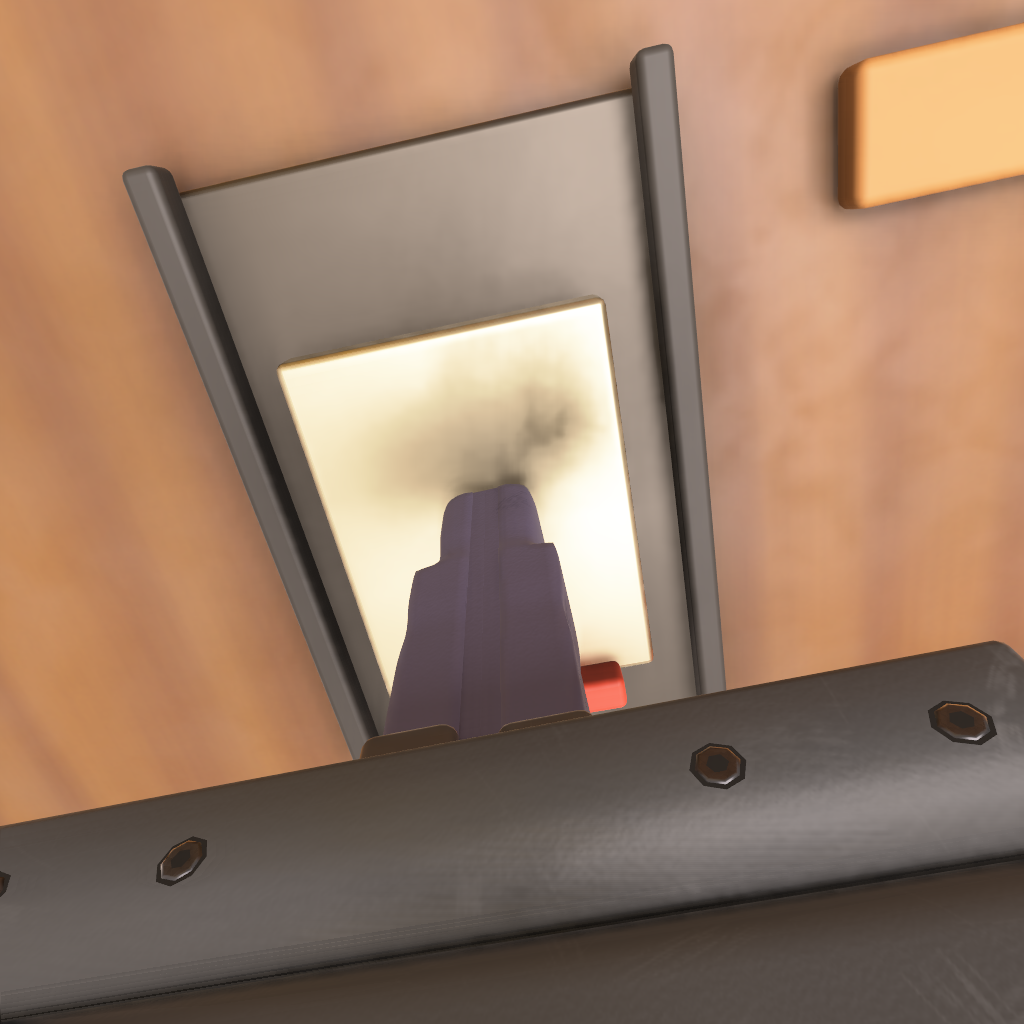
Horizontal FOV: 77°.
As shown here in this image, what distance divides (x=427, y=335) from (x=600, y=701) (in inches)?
4.07

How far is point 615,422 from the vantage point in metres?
0.151

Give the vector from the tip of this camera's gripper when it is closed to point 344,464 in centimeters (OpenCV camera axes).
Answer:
(-3.6, -1.5, 0.2)

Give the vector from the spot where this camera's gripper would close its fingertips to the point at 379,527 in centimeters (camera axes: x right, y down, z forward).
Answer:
(-2.9, 0.1, 0.8)

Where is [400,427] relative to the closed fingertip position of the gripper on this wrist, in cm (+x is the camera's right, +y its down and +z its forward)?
(-2.2, -2.3, -0.2)

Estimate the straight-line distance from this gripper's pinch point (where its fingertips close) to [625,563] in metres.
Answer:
0.037

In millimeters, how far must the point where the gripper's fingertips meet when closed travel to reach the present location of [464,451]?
19

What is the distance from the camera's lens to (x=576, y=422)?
0.151m

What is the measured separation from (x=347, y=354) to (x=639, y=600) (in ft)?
0.314

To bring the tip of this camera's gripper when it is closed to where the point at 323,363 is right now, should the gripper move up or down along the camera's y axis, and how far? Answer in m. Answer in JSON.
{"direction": "up", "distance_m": 0.037}

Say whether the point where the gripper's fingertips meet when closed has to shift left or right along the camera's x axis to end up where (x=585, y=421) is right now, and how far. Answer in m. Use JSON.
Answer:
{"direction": "right", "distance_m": 0.021}

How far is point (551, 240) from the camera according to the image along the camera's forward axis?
0.154 metres

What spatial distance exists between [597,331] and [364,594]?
8.8 centimetres

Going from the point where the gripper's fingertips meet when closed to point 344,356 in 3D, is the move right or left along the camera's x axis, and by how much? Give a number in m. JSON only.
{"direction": "left", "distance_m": 0.034}

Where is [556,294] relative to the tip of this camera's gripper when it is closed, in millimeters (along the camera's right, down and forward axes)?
(15, -57, 6)

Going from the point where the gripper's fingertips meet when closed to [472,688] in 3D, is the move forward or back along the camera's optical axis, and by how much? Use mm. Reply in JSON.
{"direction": "back", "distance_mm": 61}

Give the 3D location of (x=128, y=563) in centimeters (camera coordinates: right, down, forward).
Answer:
(-11.6, 1.6, 19.5)

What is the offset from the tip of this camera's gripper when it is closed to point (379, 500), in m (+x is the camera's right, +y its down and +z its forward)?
(-0.029, -0.006, 0.005)

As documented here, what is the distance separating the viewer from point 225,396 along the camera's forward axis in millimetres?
157

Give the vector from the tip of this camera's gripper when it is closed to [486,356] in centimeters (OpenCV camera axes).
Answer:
(-0.2, -3.8, -0.8)
